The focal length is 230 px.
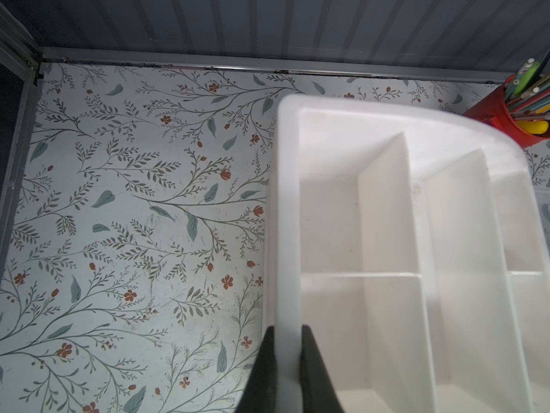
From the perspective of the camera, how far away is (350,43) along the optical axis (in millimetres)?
410

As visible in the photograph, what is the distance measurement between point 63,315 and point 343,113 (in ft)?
1.32

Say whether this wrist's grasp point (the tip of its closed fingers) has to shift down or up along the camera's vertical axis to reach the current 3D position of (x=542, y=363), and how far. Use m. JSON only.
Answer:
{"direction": "down", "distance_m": 0.039}

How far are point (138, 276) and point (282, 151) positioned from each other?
0.31 meters

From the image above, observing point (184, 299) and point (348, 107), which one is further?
point (184, 299)

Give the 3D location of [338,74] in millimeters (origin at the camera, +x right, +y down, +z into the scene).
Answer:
(120, -230, 426)

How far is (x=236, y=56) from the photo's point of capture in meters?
0.42

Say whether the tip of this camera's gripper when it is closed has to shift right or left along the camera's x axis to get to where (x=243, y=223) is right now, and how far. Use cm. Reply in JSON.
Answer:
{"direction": "left", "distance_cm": 5.2}

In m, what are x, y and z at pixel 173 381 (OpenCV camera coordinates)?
(-0.129, 0.209, 0.302)

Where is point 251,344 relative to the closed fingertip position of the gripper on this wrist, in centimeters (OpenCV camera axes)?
(-3.6, 12.6, 22.1)

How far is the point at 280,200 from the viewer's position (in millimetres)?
97

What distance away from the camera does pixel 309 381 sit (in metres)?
0.07

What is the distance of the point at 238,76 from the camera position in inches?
15.75

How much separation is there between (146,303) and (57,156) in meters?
0.24

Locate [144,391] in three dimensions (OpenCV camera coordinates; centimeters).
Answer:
(-16.3, 21.7, 29.8)

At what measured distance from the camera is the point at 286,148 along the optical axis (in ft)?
0.35

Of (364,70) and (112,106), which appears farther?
(364,70)

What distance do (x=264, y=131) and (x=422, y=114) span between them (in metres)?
0.28

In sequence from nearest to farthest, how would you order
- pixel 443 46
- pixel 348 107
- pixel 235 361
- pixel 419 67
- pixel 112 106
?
1. pixel 348 107
2. pixel 235 361
3. pixel 112 106
4. pixel 443 46
5. pixel 419 67

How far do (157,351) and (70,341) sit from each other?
0.352ft

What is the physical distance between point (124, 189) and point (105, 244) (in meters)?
0.08

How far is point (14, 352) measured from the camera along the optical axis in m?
0.30

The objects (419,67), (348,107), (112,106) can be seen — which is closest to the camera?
(348,107)

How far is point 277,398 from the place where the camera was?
7.6cm

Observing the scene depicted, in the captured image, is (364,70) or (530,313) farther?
(364,70)

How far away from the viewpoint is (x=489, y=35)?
39.6 cm

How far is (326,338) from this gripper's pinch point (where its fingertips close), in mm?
80
